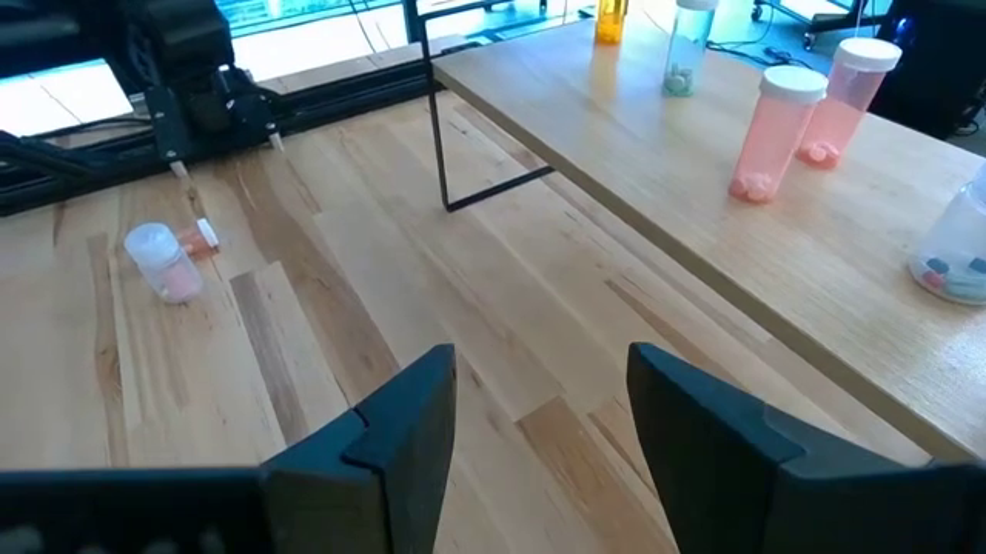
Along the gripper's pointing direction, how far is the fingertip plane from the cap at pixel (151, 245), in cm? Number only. 26.7
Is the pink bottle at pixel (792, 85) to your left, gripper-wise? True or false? false
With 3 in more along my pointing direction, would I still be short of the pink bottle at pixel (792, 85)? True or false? true
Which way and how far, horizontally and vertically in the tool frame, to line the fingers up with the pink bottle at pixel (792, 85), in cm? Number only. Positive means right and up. (11.4, 5.9)
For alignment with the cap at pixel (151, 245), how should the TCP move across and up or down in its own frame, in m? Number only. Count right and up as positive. (-0.281, -0.054)
